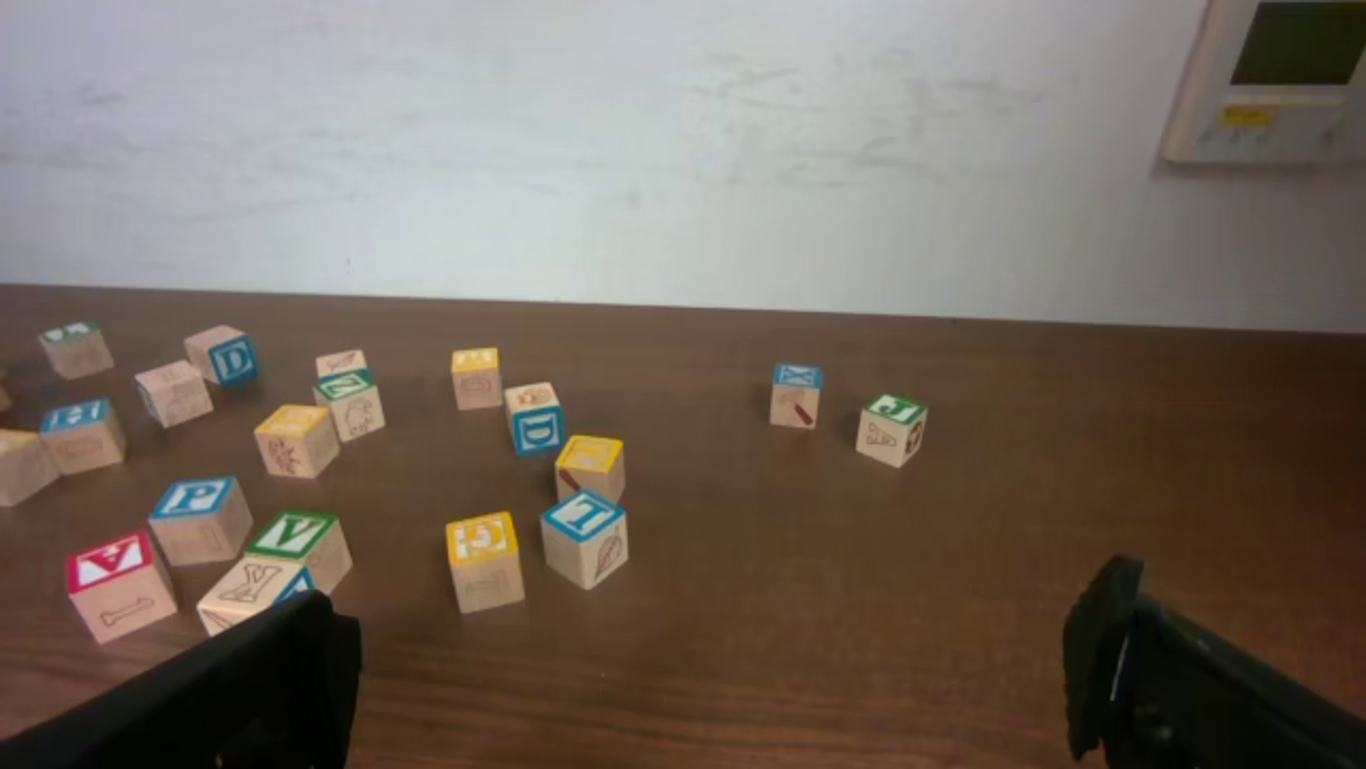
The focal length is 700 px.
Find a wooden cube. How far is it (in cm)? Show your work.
Position in the image: (120, 590)
Edges: (102, 545), (136, 629)
Apparent span = sqrt((136 - 102)**2 + (629 - 545)**2) = 91 px
Actual span ~ 4.1 cm
Distance from the camera = focal length * actual span / apparent span = 700 * 4.1 / 91 = 31.5 cm
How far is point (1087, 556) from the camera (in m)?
0.358
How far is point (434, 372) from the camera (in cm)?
52.6
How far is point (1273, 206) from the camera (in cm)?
55.6
